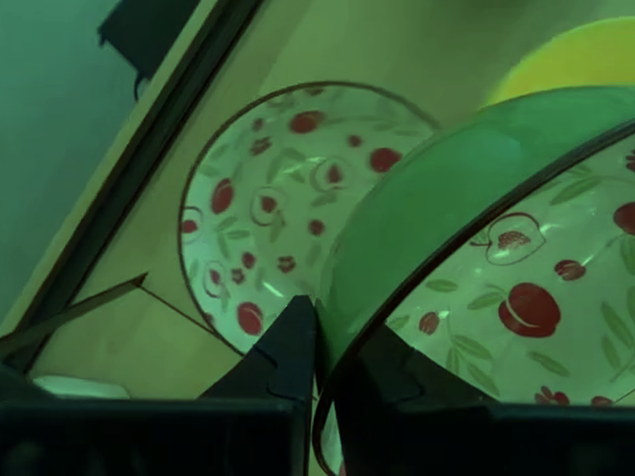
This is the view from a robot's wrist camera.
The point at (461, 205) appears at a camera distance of 2.9 inches.
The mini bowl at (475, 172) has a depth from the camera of 3.1 inches.
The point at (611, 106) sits 3.0 inches from the camera.
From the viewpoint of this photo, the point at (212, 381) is 12.3 inches away.
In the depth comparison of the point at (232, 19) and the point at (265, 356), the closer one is the point at (265, 356).
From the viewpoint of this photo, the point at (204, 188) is 6.9 inches away.
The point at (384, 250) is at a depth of 3.2 inches.
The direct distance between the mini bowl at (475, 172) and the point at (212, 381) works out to 11.1 inches.
